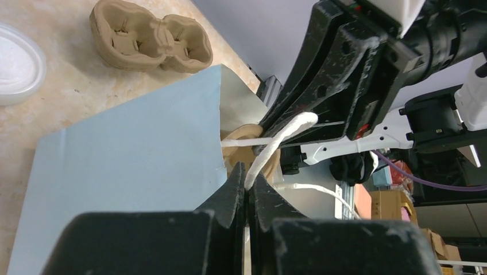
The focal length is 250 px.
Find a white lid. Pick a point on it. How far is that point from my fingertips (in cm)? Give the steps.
Where the fingertips would meet: at (247, 169), depth ≈ 14.9 cm
White lid: at (22, 58), depth ≈ 30.5 cm
Ahead = object depth − fingertip depth = 30.5 − 14.9 = 15.6 cm
Right of the fingertips ≈ -28.0 cm
Down from the fingertips ≈ -11.8 cm
Total distance = √(ahead² + right² + down²) = √(15.6² + (-28.0)² + (-11.8)²) = 34.2 cm
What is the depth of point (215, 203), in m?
0.086
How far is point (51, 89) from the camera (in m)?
0.352
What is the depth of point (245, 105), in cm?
25.0
